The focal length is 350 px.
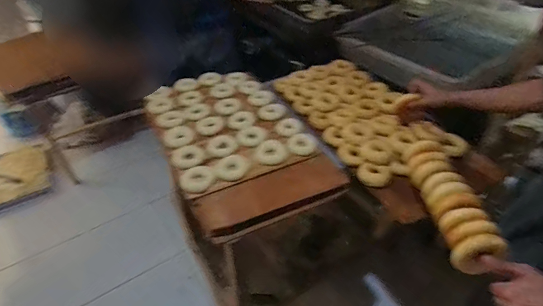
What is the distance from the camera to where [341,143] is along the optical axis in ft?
3.545

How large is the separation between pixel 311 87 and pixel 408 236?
0.690 metres

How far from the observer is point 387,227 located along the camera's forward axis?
1390 millimetres

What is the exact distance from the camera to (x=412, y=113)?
1137mm

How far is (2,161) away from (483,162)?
8.723 ft

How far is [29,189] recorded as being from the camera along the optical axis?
2.070m

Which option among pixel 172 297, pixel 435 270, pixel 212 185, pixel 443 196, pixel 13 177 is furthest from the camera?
pixel 13 177

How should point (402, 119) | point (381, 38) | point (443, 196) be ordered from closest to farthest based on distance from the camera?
point (443, 196)
point (402, 119)
point (381, 38)

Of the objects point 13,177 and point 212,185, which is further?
point 13,177

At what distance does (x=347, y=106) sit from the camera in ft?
4.053

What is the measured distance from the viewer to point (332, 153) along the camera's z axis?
1.087 meters

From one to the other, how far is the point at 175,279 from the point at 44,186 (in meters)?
1.068

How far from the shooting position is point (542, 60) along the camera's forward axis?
3.394 ft

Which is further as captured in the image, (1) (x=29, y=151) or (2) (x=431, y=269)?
(1) (x=29, y=151)

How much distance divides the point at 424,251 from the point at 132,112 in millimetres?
1754

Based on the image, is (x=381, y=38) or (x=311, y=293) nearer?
(x=311, y=293)

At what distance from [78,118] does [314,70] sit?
1500mm

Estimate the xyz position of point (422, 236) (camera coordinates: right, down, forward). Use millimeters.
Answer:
(578, 317, 1337)

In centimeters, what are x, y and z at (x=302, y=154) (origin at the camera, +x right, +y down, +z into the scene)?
(9.4, 0.3, 104.1)

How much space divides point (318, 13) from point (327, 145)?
1346mm

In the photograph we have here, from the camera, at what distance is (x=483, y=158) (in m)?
1.142

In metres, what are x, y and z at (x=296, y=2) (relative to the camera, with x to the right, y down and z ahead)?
(0.146, -0.896, 2.077)

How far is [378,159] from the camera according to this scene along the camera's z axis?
102.1 cm
